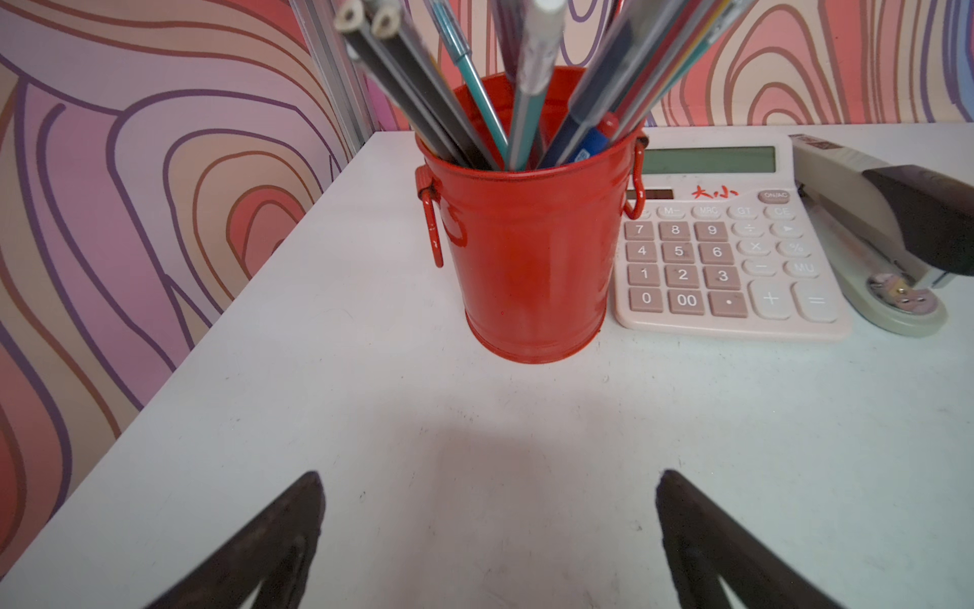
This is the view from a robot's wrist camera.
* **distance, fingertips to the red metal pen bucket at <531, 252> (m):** 0.082
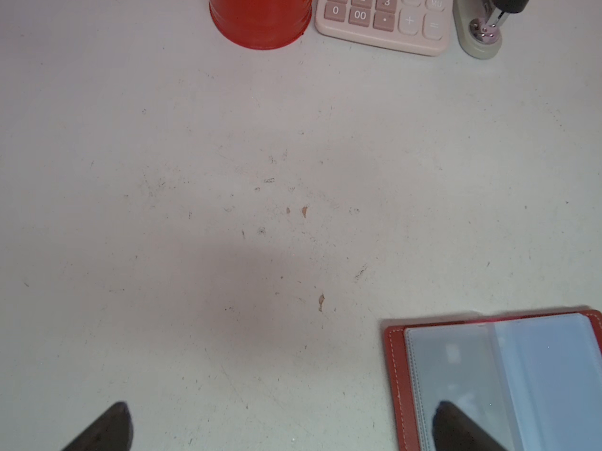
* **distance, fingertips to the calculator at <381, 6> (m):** 0.312
